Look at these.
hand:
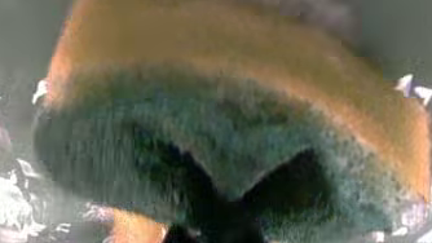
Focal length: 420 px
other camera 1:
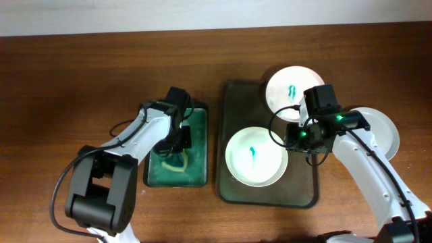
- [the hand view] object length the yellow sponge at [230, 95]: 7.7 cm.
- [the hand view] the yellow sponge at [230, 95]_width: 4.2 cm.
